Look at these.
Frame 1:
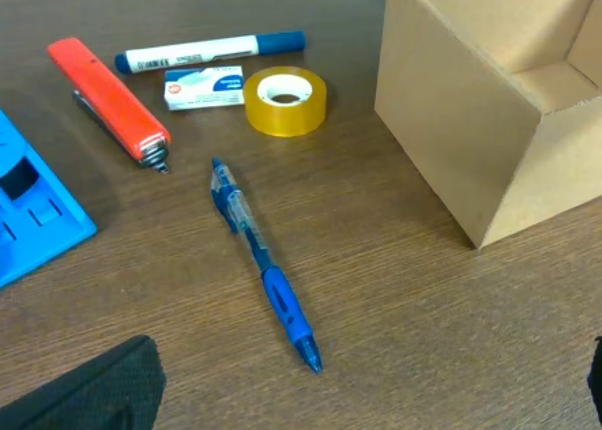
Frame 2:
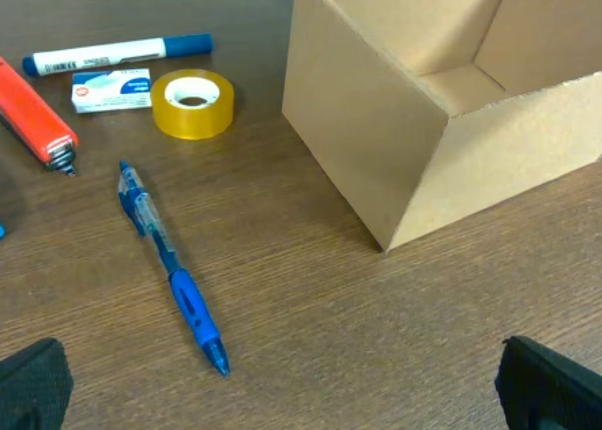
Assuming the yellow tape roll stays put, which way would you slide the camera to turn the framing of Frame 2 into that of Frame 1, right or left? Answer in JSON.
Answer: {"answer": "left"}
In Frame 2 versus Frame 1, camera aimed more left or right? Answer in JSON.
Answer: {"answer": "right"}
